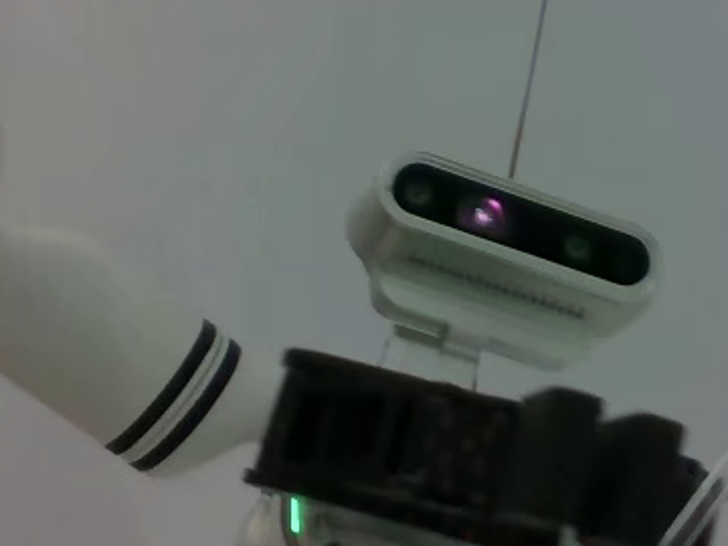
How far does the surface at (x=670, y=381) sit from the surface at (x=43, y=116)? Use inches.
Roughly 17.0 inches in a straight line.
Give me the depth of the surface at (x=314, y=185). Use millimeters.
Roughly 768 millimeters.
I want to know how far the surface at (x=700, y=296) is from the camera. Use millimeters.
The depth is 797 millimeters.
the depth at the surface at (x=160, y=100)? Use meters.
0.760 meters.
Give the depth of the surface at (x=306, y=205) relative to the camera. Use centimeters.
Somewhere near 77.1 centimeters.
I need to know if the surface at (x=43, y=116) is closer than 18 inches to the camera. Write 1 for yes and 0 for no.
0
